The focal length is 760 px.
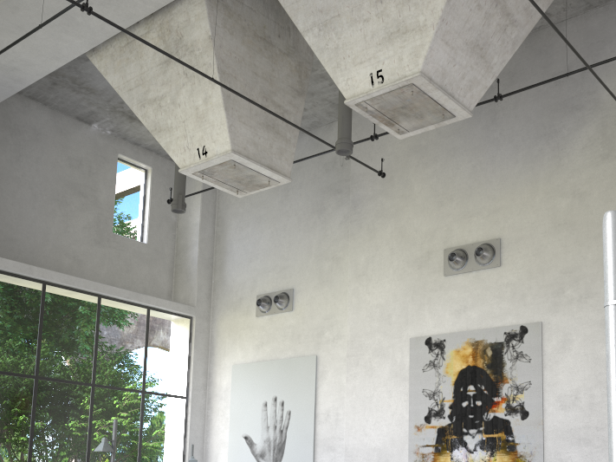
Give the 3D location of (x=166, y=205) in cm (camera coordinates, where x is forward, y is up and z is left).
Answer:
(1759, 52, 313)

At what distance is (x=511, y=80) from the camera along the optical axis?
12.7 metres

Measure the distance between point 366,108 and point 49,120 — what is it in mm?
8422

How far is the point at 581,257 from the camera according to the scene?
36.1 ft

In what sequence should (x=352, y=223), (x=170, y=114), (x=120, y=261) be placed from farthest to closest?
(x=120, y=261)
(x=352, y=223)
(x=170, y=114)

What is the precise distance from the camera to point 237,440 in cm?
1522

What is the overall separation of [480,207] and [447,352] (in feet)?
7.84

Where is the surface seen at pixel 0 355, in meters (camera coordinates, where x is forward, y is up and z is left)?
(28.70, -4.65, 11.45)

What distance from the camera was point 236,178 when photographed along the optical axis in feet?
38.0

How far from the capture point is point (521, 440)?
422 inches

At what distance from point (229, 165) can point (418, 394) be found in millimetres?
4669

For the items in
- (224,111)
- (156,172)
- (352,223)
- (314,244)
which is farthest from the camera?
(156,172)

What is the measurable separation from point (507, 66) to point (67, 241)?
8849mm

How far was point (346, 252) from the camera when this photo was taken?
1467 centimetres

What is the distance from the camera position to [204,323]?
16602mm

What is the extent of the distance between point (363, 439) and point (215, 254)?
6258 millimetres

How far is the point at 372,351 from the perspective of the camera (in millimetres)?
13050

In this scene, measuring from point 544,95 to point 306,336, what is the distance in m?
6.11

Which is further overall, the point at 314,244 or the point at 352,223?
the point at 314,244

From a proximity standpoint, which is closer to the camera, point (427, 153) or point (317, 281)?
point (427, 153)

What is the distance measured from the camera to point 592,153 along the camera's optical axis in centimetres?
1138

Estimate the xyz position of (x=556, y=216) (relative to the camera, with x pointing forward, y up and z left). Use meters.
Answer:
(11.46, 0.23, -3.73)

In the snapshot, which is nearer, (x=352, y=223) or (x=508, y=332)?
(x=508, y=332)
